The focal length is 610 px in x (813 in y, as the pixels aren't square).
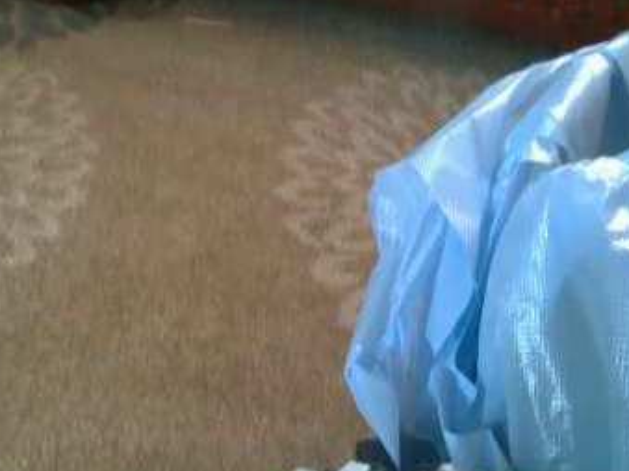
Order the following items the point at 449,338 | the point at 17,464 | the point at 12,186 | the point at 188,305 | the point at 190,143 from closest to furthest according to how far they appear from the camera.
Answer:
the point at 449,338, the point at 17,464, the point at 188,305, the point at 12,186, the point at 190,143

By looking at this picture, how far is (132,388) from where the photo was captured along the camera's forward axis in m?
0.430

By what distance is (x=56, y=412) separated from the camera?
41.1 centimetres

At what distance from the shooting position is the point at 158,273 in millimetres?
501

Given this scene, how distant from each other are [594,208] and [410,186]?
0.225 ft

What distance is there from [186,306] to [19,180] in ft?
0.616

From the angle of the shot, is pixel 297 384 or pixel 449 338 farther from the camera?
pixel 297 384

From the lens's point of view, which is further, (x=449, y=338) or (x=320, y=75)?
(x=320, y=75)

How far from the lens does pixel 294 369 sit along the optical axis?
1.494 ft

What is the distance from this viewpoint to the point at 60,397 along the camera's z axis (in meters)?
0.418

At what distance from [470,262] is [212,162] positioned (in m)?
0.459

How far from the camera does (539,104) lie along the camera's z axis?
0.187 m

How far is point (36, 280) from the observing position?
48.0 cm

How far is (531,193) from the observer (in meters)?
0.153

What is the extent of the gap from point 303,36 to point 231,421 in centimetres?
47.8

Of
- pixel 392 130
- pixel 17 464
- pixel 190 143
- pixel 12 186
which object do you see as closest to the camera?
pixel 17 464

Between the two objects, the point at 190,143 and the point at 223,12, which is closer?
the point at 190,143

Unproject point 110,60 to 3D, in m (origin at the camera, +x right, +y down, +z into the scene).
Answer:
(-0.226, -0.147, 0.699)

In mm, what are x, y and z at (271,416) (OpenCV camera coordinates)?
(-29, 96, 428)

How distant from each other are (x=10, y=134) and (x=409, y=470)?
532 mm

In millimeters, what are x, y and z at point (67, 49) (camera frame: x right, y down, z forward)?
(-272, -155, 698)

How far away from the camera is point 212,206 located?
1.839 feet

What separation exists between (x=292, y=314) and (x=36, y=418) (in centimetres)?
18.9
